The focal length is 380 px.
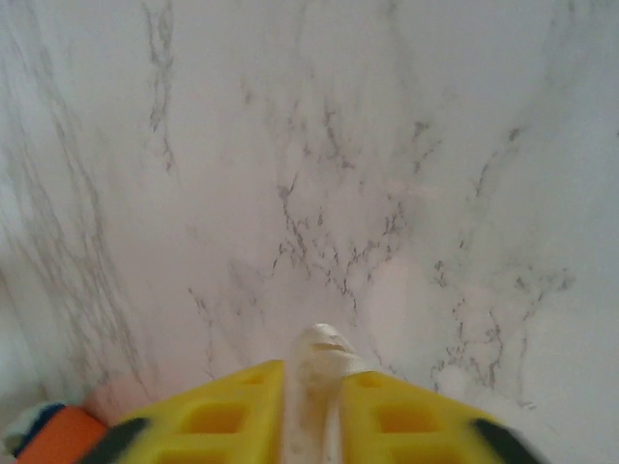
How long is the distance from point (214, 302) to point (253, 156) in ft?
0.276

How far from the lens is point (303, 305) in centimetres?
15.5

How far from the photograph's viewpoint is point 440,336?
0.122 m

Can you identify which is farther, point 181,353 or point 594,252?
point 181,353

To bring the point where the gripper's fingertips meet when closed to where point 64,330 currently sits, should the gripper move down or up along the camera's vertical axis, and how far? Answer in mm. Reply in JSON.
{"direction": "down", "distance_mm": 53}

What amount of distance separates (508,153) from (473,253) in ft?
0.095

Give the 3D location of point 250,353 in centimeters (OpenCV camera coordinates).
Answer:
(-2.9, 5.8, 18.8)

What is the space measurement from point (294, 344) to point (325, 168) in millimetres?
81

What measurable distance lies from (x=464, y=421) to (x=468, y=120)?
71 millimetres

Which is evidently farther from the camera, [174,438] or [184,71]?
[184,71]

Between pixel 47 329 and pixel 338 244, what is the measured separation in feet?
1.268

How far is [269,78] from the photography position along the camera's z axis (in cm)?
12.8

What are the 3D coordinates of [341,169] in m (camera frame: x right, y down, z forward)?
(0.011, -0.021, 0.123)

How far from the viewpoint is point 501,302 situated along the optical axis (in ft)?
0.351

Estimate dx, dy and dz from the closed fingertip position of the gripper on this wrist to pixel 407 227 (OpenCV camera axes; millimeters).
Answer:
(29, -38, 23)

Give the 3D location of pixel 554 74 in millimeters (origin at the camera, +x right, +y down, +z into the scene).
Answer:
(54, -36, 83)

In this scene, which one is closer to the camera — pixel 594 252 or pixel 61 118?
pixel 594 252

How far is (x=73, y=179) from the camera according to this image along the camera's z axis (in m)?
0.239

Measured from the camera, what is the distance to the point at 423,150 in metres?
0.106

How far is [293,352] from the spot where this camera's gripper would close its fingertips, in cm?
7.7

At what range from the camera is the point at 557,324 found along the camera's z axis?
0.328ft

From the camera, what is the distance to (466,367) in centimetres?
12.0

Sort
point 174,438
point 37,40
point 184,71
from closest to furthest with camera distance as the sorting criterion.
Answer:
point 174,438
point 184,71
point 37,40

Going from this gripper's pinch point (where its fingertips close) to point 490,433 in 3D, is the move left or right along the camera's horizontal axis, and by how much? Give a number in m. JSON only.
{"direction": "right", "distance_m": 0.028}

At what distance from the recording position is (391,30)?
0.101 metres

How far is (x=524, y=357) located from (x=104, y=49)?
0.691 feet

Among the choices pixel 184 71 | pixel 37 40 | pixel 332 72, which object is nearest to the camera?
pixel 332 72
